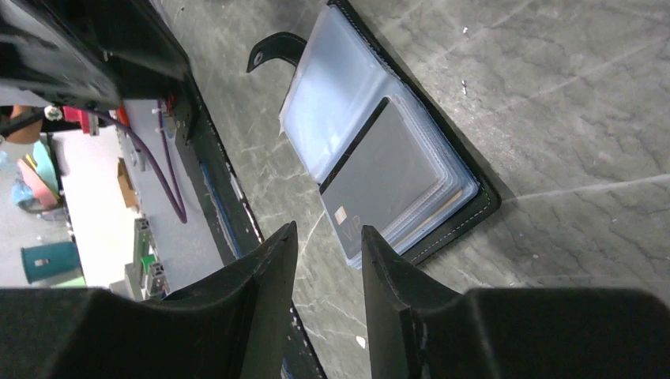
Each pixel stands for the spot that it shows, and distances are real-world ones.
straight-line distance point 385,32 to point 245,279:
15.5 centimeters.
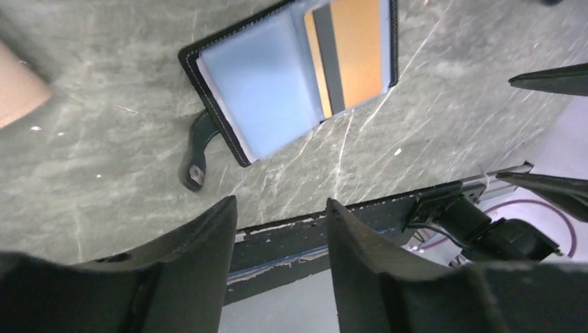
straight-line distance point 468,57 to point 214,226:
32.6 centimeters.
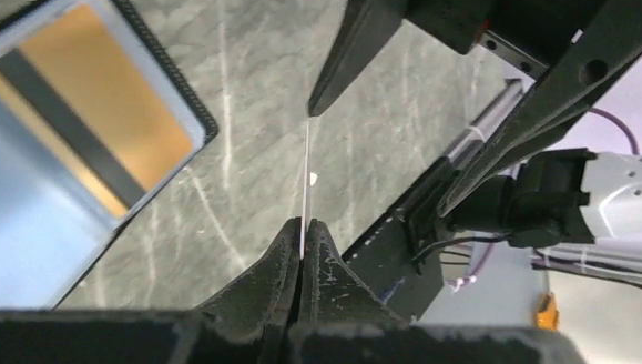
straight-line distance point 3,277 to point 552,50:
25.9 centimeters.
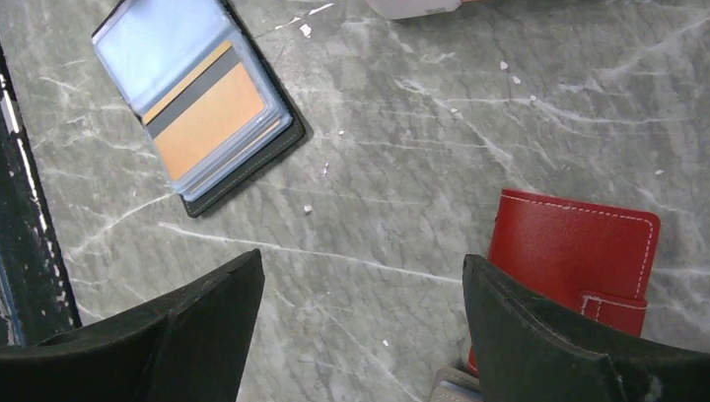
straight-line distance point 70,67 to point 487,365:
36.7 centimeters.
